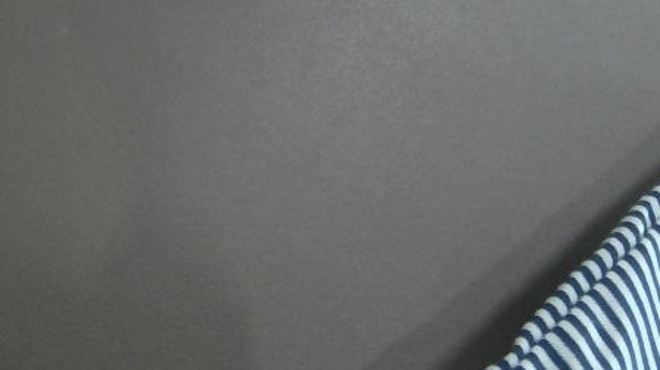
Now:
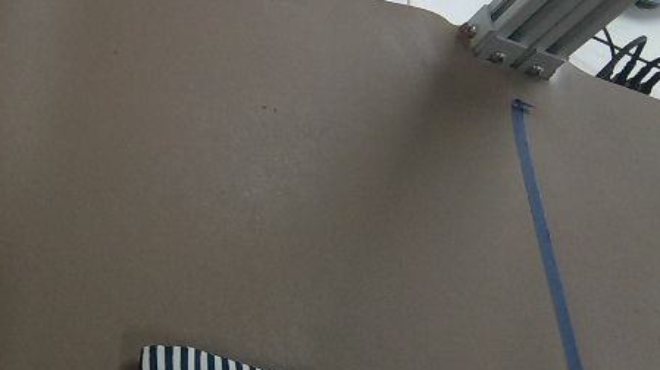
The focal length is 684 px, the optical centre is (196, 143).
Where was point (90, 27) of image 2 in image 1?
out of view
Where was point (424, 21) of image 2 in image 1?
out of view
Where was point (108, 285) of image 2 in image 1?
out of view
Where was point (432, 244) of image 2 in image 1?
out of view
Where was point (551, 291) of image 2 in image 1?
out of view
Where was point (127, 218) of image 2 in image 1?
out of view
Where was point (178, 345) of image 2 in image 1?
out of view
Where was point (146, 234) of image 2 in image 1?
out of view
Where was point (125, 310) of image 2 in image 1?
out of view
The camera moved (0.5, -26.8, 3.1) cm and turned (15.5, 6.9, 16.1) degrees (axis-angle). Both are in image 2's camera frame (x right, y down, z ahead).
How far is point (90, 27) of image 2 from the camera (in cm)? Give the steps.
In image 1: out of view, so can't triangulate
Depth by eye: about 38.3 cm
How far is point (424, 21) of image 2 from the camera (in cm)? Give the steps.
In image 1: out of view, so can't triangulate
Depth by eye: about 49.1 cm
